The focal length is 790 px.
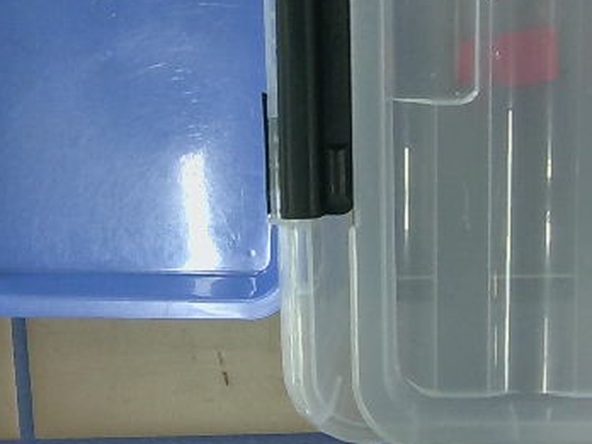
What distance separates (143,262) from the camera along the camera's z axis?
20.91 inches

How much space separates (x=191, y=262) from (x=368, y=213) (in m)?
0.217

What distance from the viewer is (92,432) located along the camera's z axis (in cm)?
55.3

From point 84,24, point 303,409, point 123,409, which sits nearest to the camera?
point 303,409

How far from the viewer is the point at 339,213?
34.0 centimetres

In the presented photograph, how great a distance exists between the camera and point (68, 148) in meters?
0.523

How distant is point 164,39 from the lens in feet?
1.660

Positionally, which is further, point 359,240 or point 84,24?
point 84,24

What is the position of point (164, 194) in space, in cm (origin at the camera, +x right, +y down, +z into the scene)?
(-8.6, -1.8, 52.2)

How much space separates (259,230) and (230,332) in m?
0.071

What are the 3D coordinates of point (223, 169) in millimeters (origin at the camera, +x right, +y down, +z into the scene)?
(-47, -34, 515)

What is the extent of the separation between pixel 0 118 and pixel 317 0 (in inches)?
11.11

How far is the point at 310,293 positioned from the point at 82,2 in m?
0.276

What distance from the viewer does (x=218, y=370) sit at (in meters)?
0.536

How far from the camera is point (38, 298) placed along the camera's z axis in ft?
1.711

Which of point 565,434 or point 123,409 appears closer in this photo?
point 565,434

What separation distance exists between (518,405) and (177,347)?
25.5 centimetres

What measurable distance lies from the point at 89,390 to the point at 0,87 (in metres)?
0.209

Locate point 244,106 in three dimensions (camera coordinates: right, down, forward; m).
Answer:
(-0.033, -0.075, 0.507)

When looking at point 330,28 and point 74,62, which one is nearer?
point 330,28

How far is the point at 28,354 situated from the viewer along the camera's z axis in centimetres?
54.8

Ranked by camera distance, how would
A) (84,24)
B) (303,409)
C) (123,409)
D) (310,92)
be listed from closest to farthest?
(310,92) → (303,409) → (84,24) → (123,409)

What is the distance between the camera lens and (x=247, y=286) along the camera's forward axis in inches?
20.43
